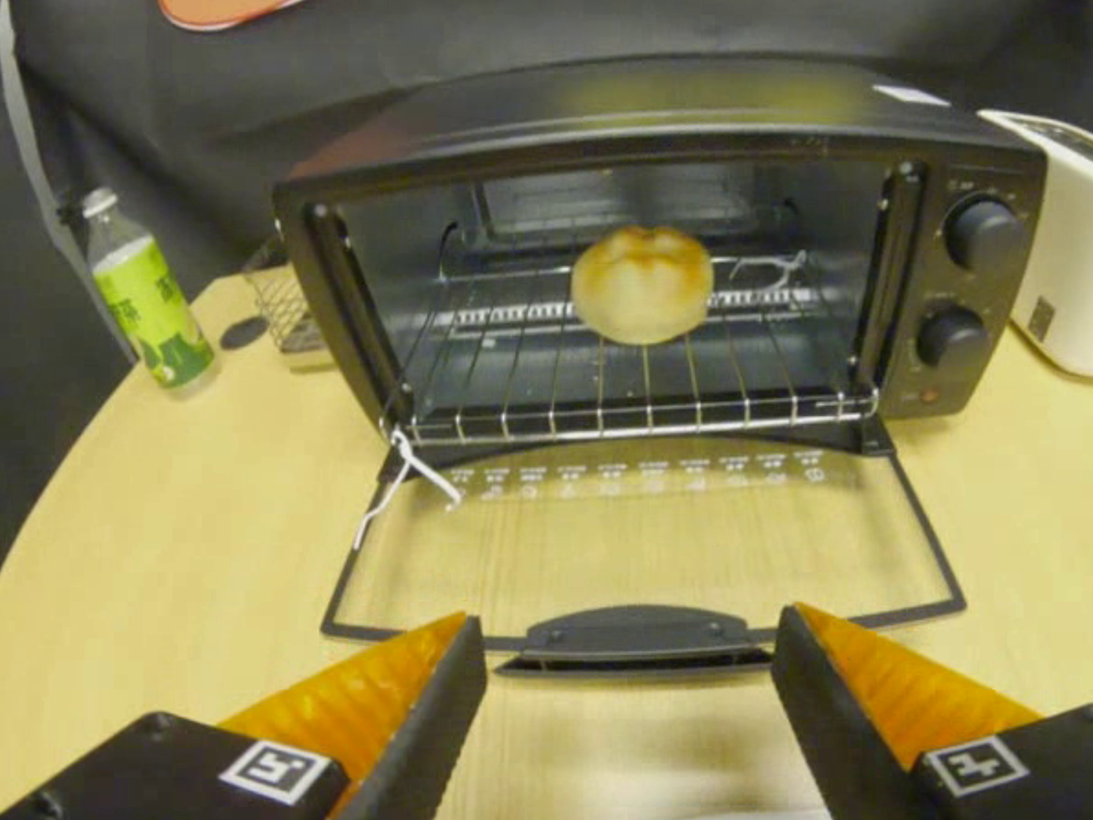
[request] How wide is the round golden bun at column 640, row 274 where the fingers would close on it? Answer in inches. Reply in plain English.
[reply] Something like 2.5 inches.
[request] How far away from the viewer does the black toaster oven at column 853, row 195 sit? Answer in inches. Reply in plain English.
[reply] Roughly 10.2 inches from the viewpoint.
